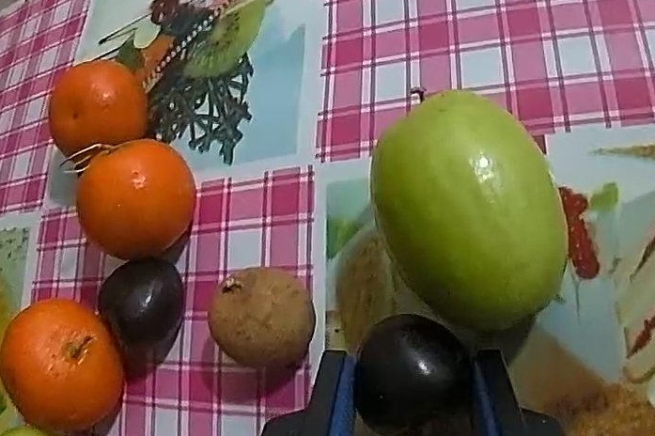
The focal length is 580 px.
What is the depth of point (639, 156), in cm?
13.2
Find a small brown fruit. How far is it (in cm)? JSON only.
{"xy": [259, 316], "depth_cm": 12.7}
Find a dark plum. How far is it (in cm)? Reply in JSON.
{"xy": [140, 301], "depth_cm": 14.2}
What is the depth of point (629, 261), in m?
0.126
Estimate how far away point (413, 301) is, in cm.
13.9
